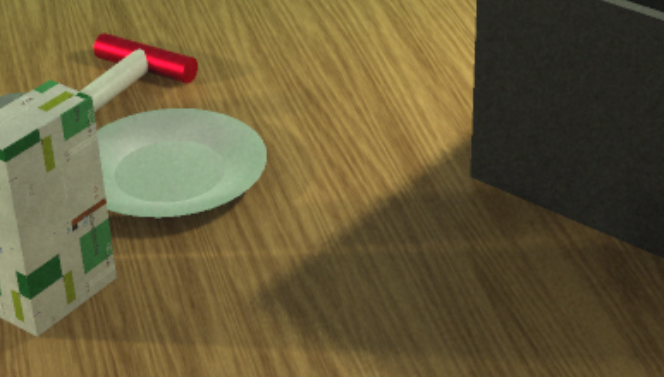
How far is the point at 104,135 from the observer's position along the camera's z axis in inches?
54.74

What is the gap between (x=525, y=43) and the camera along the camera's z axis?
122.8 cm

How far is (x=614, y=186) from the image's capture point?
123.7cm

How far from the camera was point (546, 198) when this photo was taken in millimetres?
1295

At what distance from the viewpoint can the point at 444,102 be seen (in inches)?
57.17

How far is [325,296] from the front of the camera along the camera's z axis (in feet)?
3.96

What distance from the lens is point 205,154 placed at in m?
1.38

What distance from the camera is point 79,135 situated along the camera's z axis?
1.14 meters

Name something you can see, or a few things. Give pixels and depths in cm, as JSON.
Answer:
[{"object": "box", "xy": [42, 205], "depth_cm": 112.9}, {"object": "plate", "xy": [178, 160], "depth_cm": 137.0}]
